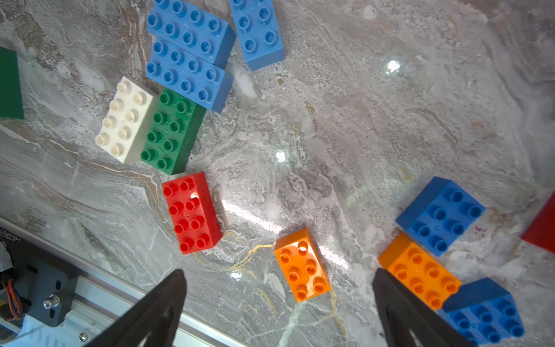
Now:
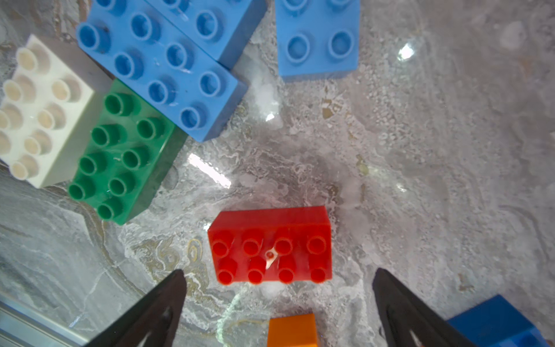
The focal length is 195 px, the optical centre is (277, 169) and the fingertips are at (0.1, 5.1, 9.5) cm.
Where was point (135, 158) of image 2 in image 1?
[176, 125]
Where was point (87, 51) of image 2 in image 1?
[149, 76]
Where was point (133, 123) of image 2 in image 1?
[174, 107]
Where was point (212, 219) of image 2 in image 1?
[225, 169]
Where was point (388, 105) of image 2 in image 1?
[314, 67]
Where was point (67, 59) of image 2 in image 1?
[139, 85]
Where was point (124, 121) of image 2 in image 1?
[169, 108]
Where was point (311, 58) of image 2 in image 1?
[258, 48]
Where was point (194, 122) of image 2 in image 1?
[205, 96]
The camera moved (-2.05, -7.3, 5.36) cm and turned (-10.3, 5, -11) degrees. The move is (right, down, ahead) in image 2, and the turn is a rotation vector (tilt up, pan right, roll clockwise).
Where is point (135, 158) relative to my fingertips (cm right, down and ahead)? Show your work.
In image 1: (176, 125)
Lens distortion: small
With the camera's turn undone = (176, 125) rotated by (10.3, -5, 11) degrees = (160, 60)
Parallax in y = 60 - 158 = -98 px
Pixels from centre = 60 - 169 = -109 px
Depth = (focal length * move down - pixels from centre * move ahead) / parallax = (195 * (-7.3) - (-109) * 5.36) / (-98) = (-1423.5 - (-584.24)) / (-98) = -839.26 / (-98) = 8.6 cm
Right of the camera = (x - centre x) * depth / focal length = (135 - 277) * 8.6 / 195 = -6.3 cm
Down from the camera = (y - centre y) * depth / focal length = (158 - 169) * 8.6 / 195 = -0.5 cm
From the fingertips = (right, down, depth) - fingertips = (-6.3, -0.5, 8.6) - (0.1, 5.1, 9.5) = (-6.4, -5.6, -0.9) cm
Between the fingers? no
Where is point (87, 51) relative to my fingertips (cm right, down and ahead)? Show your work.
In image 1: (149, 76)
Lens distortion: small, but non-square pixels can throw off triangulation
Depth by eye ≈ 8.3 cm
Right of the camera ≈ -8.2 cm
Down from the camera ≈ -4.7 cm
From the fingertips = (right, down, depth) - fingertips = (-8.2, -4.7, 8.3) - (0.1, 5.1, 9.5) = (-8.3, -9.8, -1.2) cm
Between the fingers? no
